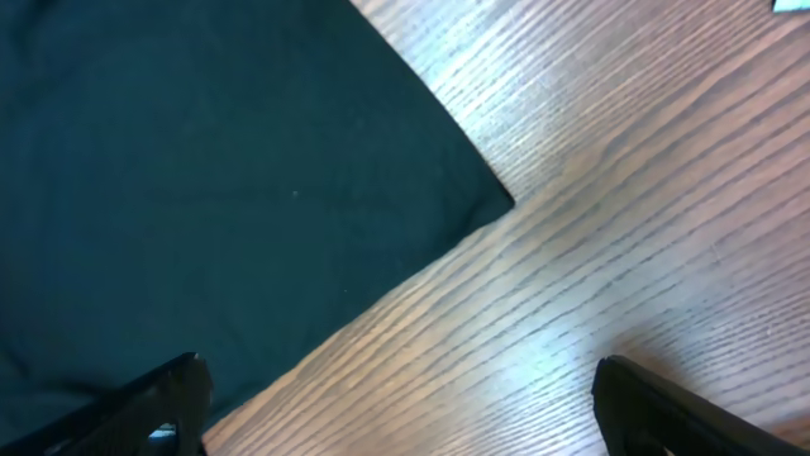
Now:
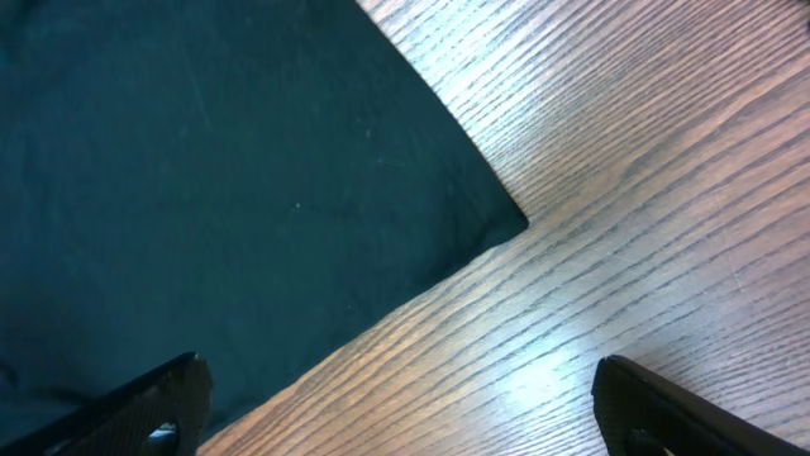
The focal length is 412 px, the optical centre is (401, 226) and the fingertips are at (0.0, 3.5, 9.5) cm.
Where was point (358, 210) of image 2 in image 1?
[353, 197]
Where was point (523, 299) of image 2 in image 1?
[512, 278]
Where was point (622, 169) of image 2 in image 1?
[601, 148]
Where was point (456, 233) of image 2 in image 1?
[446, 215]
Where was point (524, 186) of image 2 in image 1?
[509, 168]
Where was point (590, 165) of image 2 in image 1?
[571, 145]
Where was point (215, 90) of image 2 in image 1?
[214, 87]
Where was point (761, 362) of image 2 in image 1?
[743, 332]
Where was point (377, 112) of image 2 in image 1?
[369, 102]
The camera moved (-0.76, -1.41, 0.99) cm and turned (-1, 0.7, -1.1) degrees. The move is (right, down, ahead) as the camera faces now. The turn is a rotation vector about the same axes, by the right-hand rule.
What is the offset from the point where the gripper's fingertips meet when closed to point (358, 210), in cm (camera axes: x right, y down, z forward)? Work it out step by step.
In image 1: (353, 197)
Lens distortion: small
Without the rotation = (353, 197) rotated by (1, -0.7, 1.1) degrees = (348, 189)
Shift in y = 189 − 210 = -21 px
Pixels from centre = 189 − 226 = -37 px
Depth = (focal length × move down − pixels from centre × move ahead) / shift = (412 × (-1.41) − (-37) × 0.99) / (-21) = (-580.92 − (-36.63)) / (-21) = -544.29 / (-21) = 25.9 cm
Right of the camera = (x − centre x) × depth / focal length = (358 − 401) × 25.9 / 412 = -2.7 cm
Down from the camera = (y − centre y) × depth / focal length = (210 − 226) × 25.9 / 412 = -1.0 cm
From the fingertips = (right, down, depth) − fingertips = (-2.7, -1.0, 25.9) − (0.0, 3.5, 9.5) = (-2.7, -4.5, 16.4) cm
Between the fingers? no
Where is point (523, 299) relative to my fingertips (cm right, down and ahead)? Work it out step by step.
In image 1: (512, 278)
Lens distortion: small
Without the rotation = (512, 278) rotated by (1, -0.7, 1.1) degrees = (505, 273)
Shift in y = 273 − 299 = -26 px
Pixels from centre = 273 − 226 = 47 px
Depth = (focal length × move down − pixels from centre × move ahead) / shift = (412 × (-1.41) − 47 × 0.99) / (-26) = (-580.92 − 46.53) / (-26) = -627.45 / (-26) = 24.1 cm
Right of the camera = (x − centre x) × depth / focal length = (523 − 401) × 24.1 / 412 = 7.1 cm
Down from the camera = (y − centre y) × depth / focal length = (299 − 226) × 24.1 / 412 = 4.3 cm
From the fingertips = (right, down, depth) − fingertips = (7.1, 4.3, 24.1) − (0.0, 3.5, 9.5) = (7.1, 0.8, 14.6) cm
Between the fingers? no
